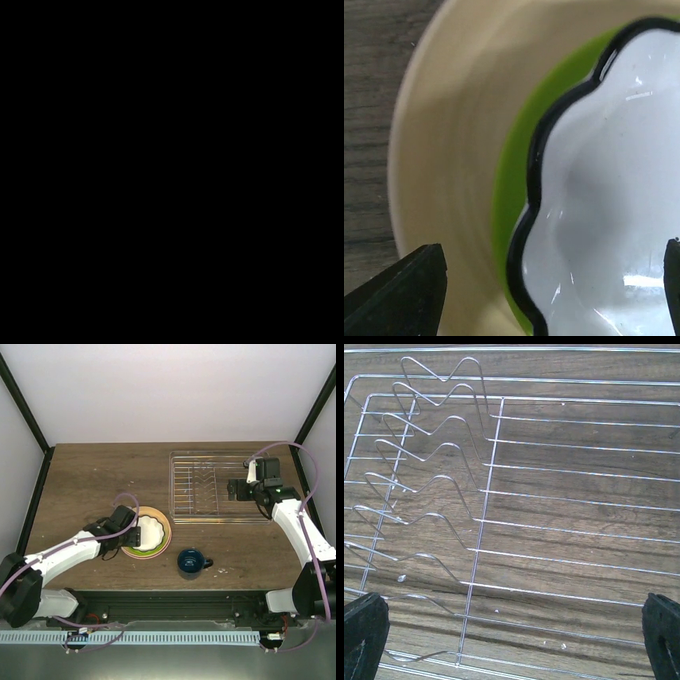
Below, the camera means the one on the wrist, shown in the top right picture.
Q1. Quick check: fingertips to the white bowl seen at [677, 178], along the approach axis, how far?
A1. Estimated 3.9 cm.

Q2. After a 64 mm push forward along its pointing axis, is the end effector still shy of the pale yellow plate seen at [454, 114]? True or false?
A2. False.

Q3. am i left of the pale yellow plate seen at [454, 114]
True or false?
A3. False.

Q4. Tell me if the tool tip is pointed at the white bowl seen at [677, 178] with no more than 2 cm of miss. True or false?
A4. False.

